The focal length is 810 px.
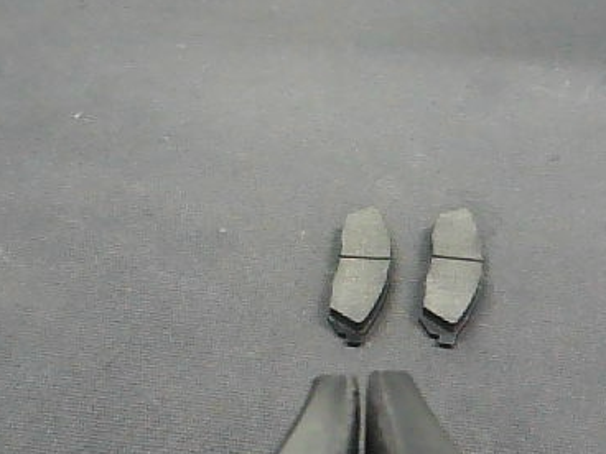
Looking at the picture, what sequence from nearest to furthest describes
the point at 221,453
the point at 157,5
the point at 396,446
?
the point at 396,446, the point at 221,453, the point at 157,5

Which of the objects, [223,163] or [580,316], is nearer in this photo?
[580,316]

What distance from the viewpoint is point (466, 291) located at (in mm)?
494

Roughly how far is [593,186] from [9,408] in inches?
16.17

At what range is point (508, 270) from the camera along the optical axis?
0.524m

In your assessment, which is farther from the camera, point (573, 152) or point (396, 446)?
point (573, 152)

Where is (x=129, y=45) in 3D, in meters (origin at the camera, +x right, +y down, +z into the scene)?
(-0.151, -0.159, 0.726)

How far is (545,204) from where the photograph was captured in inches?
22.36

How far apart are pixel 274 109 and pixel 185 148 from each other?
0.081 m

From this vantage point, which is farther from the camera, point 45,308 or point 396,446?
point 45,308

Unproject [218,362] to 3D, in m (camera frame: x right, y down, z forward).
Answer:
(-0.049, 0.080, 0.480)

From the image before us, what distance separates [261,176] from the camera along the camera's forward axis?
59.7 centimetres

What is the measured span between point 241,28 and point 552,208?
335 millimetres

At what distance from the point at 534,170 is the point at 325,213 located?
16.2 cm

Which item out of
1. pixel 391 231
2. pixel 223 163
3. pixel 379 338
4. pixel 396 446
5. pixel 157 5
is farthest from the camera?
pixel 157 5

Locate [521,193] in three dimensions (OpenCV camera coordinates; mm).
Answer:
(156, -24, 577)

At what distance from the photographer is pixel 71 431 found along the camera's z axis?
45.2 centimetres

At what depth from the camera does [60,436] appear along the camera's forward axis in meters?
0.449

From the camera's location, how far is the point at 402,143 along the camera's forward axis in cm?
62.1

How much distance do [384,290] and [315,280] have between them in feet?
0.154

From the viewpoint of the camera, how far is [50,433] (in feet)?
1.480

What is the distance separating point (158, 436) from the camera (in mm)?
447

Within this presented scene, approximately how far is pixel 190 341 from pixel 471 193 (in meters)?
0.226
